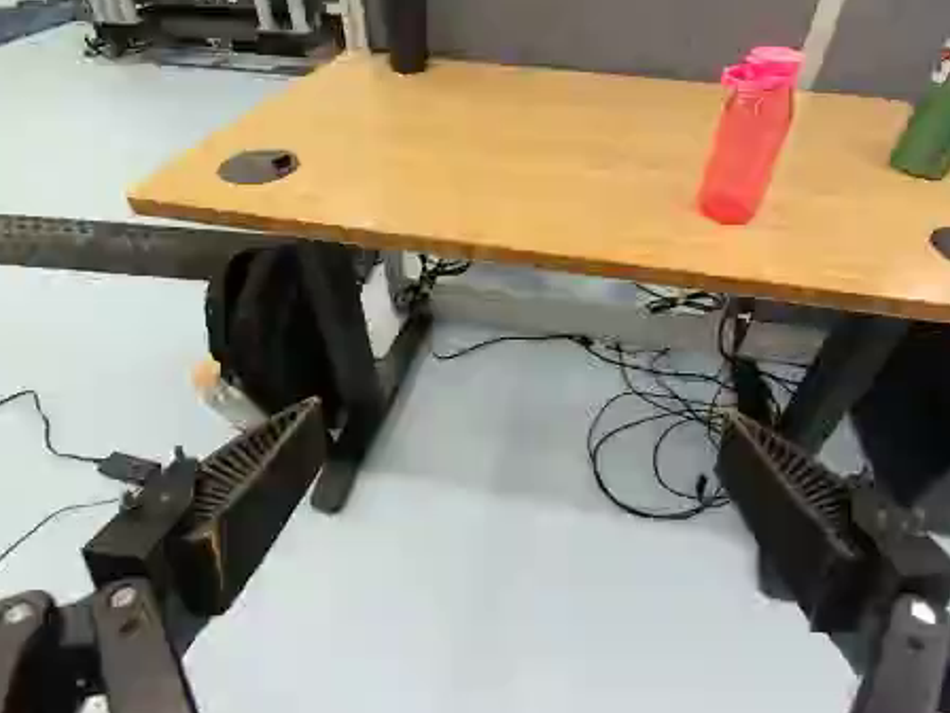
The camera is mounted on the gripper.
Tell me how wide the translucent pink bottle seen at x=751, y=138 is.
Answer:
6.6 cm
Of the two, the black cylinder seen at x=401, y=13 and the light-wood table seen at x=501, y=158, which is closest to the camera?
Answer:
the light-wood table
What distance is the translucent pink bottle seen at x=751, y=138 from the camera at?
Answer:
49.5 cm
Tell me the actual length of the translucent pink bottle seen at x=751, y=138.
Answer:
17.1 cm
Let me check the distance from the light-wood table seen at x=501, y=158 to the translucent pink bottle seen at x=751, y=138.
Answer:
30.4 cm
